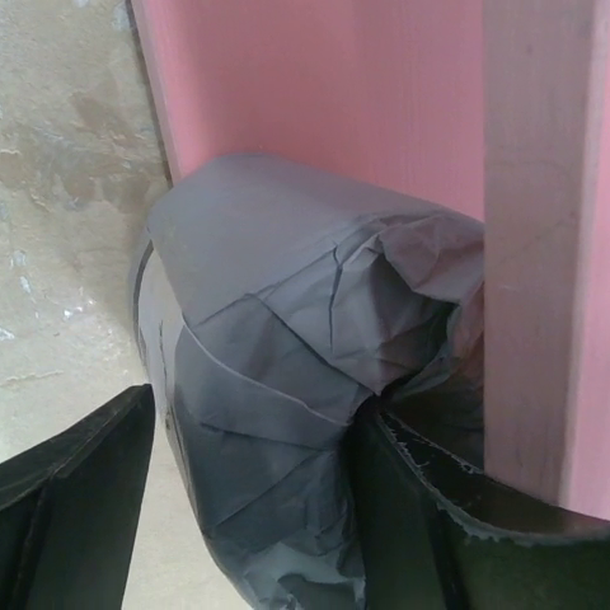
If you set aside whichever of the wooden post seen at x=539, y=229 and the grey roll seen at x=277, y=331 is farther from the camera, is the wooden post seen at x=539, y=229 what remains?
yes
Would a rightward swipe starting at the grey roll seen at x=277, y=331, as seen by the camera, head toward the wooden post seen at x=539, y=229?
yes
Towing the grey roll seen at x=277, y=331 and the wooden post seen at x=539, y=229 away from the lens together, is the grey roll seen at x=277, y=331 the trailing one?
no
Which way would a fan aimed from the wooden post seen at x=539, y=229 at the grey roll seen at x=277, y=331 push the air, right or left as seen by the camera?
left
